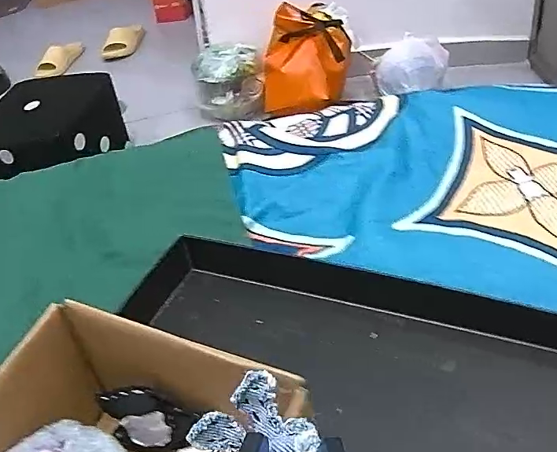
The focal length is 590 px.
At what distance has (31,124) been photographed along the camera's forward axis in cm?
112.8

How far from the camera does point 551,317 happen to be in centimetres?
33.6

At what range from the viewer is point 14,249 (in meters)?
0.502

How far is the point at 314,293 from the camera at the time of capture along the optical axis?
1.367 ft

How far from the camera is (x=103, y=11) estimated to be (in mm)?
2187

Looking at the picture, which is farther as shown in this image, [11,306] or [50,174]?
[50,174]

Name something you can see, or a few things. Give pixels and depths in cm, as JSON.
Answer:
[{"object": "black tray", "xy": [555, 410], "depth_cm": 31.6}]

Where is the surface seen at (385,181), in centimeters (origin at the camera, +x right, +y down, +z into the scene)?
(9.0, -3.9, 49.1)

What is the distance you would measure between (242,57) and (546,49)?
85.0 cm

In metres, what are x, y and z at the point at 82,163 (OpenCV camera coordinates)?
(-0.201, -0.068, 0.582)

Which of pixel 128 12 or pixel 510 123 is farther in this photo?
pixel 128 12

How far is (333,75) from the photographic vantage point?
4.330 ft

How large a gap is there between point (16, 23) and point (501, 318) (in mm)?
2552

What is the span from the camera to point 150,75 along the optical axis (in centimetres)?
169.2

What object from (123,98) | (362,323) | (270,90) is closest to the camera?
(362,323)

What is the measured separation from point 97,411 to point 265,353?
0.118 metres

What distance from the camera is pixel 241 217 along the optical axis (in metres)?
0.488

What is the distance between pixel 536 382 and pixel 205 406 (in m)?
0.205
